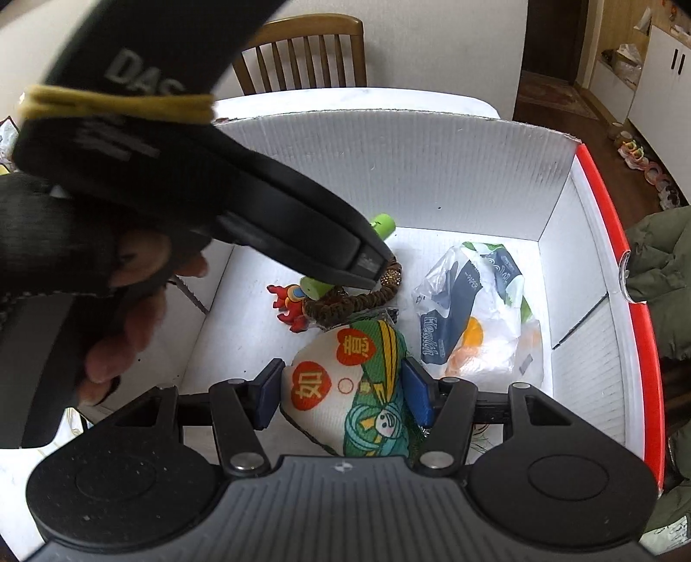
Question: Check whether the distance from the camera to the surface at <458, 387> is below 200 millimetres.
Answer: yes

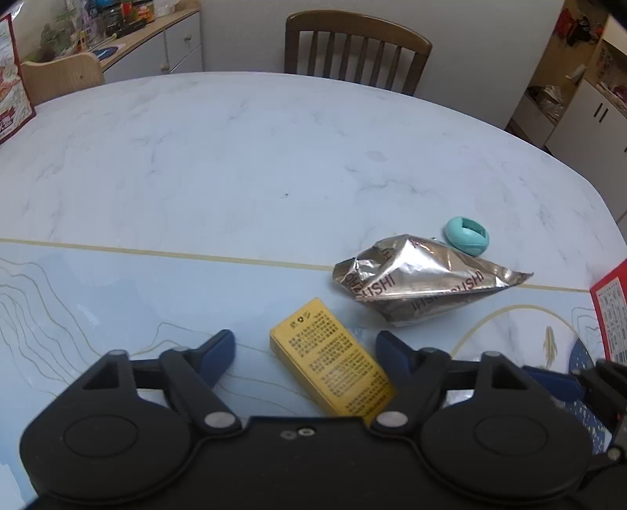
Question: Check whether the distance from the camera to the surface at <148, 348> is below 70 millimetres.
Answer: no

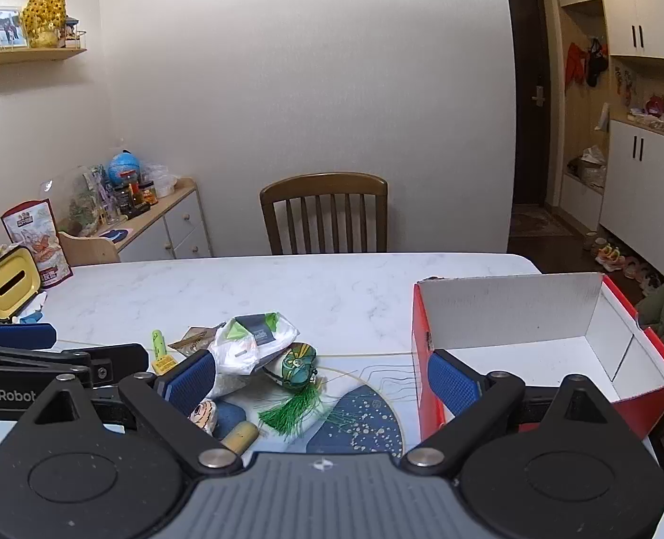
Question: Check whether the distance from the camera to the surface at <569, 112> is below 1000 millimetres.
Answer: no

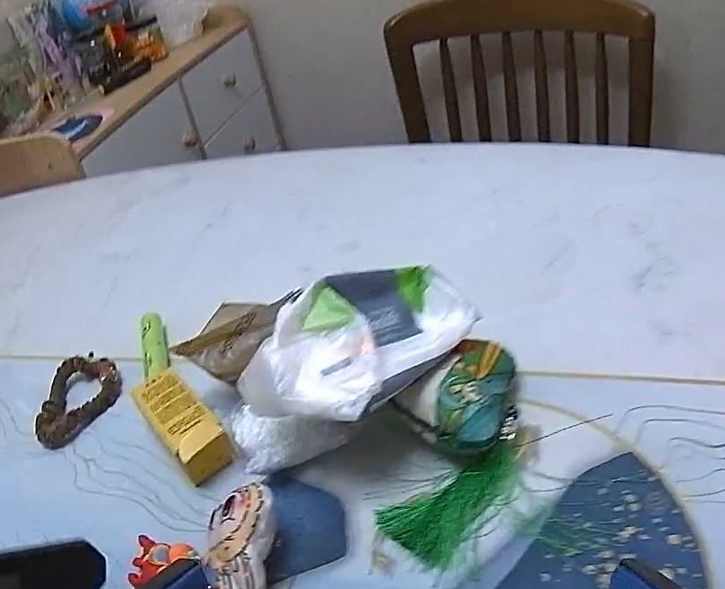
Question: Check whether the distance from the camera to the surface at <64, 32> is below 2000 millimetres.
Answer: yes

